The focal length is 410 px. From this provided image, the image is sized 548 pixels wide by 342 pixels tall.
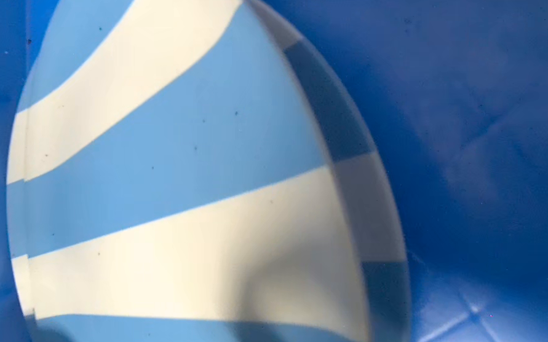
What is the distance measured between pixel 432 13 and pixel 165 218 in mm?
98

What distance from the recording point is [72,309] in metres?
0.179

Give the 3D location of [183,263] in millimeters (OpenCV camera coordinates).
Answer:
(-28, 26, 128)

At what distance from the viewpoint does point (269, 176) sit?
0.098m

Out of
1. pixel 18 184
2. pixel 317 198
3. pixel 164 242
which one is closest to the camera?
pixel 317 198

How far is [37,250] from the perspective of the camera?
0.646 feet

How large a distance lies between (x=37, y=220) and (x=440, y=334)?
0.175m

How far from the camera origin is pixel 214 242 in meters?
0.117

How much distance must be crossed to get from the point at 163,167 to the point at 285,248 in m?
0.051

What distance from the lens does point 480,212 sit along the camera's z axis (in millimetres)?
116

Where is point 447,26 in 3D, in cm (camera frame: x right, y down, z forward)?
(4.8, -3.8, 11.4)

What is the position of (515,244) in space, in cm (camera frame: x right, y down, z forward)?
(6.4, 1.8, 11.2)

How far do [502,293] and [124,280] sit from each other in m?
0.122

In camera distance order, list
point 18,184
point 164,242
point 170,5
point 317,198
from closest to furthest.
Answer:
1. point 317,198
2. point 170,5
3. point 164,242
4. point 18,184

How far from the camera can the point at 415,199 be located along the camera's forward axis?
12.4 cm

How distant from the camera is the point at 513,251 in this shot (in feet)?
0.369

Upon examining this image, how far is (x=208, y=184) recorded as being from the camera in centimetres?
11.5

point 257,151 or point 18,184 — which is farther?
point 18,184

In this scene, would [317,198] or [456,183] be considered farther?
[456,183]

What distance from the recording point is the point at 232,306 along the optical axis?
11.5 cm

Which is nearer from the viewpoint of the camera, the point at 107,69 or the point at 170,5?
the point at 170,5

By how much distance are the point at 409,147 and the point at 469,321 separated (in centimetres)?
4.9

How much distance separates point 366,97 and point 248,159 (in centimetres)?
4.7
